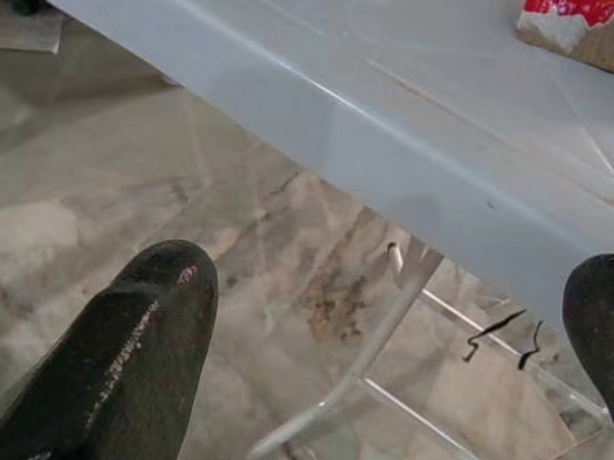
[request] How far from the camera would you say the spot at pixel 374,143 is in centimeters?
[reply] 21.8
[request] What distance separates the spot at pixel 214,412 from the spot at pixel 148,11 in centimeters?
[reply] 74.7
[request] What's the distance to the spot at pixel 214,412 from the camera position in centimeters?
[reply] 89.3
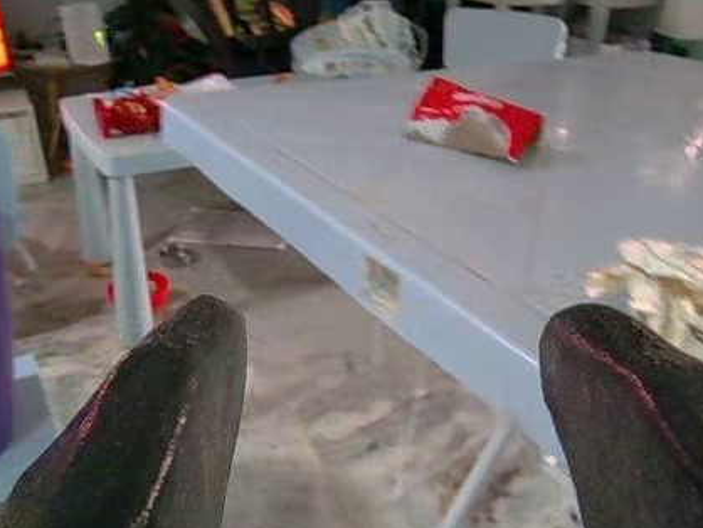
[request] How far from the camera would you say the spot at pixel 184,118 is in centimeters?
[reply] 61.8
[request] What distance separates the spot at pixel 184,118 from the spot at pixel 614,73 in centimeters?
[reply] 56.1
[request] What's the distance to the spot at pixel 414,453 from the camera position in centimeters?
[reply] 126.4
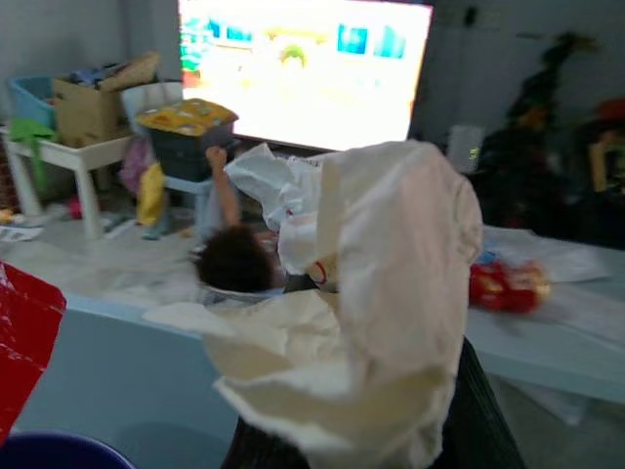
[request] How far from the camera would you say the spot at pixel 410,246 is in centimeters?
[reply] 7.4
[request] What distance separates the spot at pixel 394,334 from the spot at pixel 504,282 in centimeters?
[reply] 75.4
[request] What's the distance to the spot at pixel 520,284 from the camera position in centimeters?
[reply] 72.8
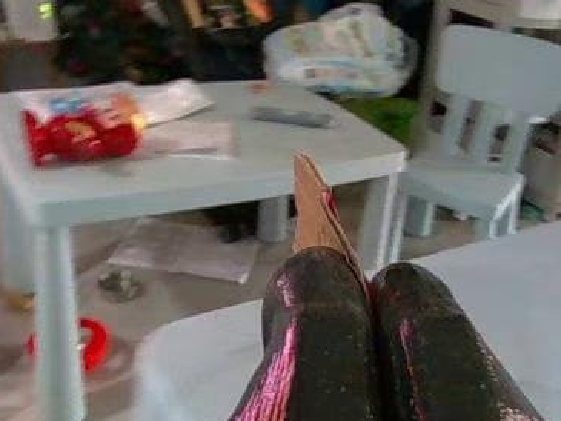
[request] How far from the camera would you say the spot at pixel 463,332 is in centimeters?
[reply] 7.2
[request] What distance separates the spot at pixel 157,117 from the spot at pixel 139,411 in centimeters?
[reply] 103.5
[request] What's the distance to the spot at pixel 40,415 from the camera position in centimeters?
[reply] 108.7
